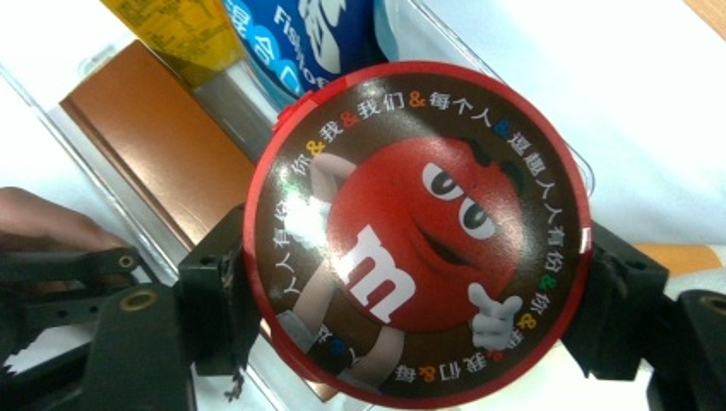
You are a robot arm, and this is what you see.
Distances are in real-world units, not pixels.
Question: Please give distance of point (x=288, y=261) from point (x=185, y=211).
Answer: approx. 109 millimetres

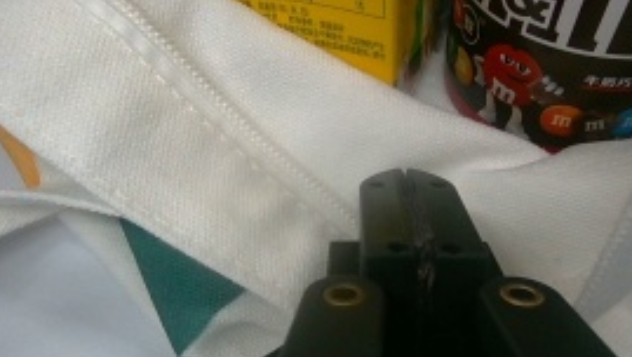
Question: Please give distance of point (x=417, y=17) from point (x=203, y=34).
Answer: approx. 55 millimetres

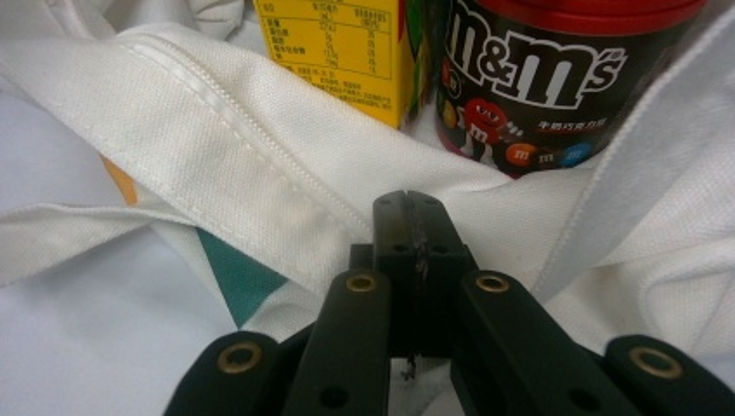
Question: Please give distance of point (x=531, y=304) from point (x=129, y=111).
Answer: approx. 98 millimetres

